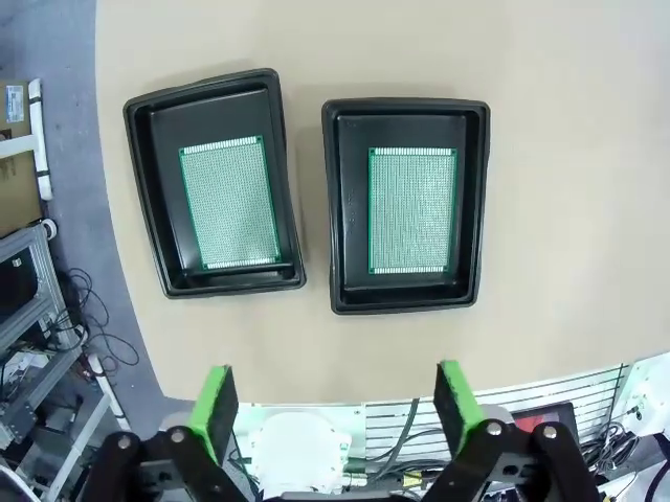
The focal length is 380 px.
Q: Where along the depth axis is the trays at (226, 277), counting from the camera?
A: 354 mm
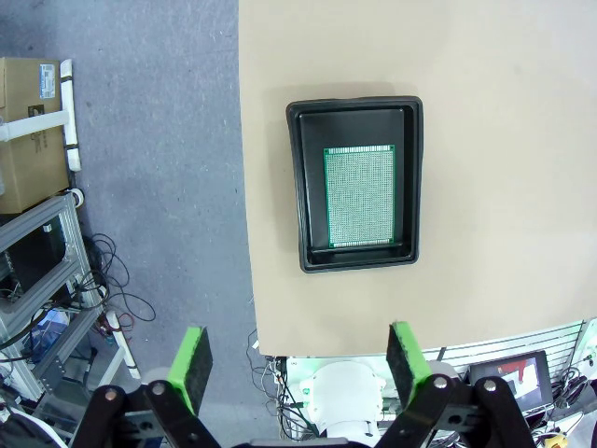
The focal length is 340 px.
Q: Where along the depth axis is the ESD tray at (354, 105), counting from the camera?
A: 318 mm
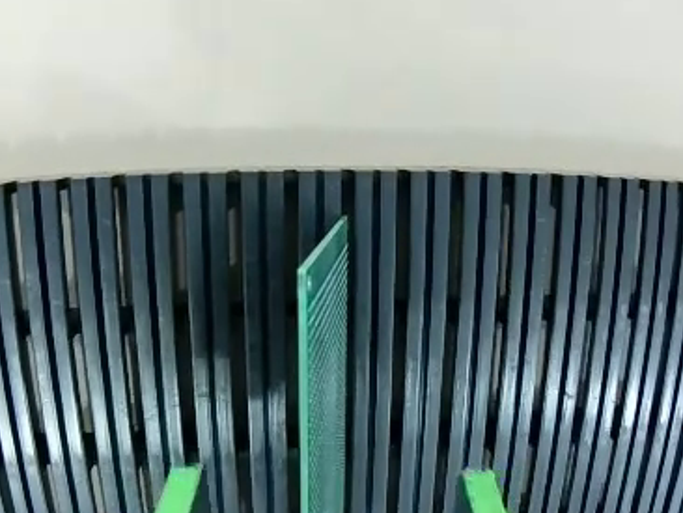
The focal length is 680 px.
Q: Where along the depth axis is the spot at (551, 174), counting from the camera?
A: 198 mm
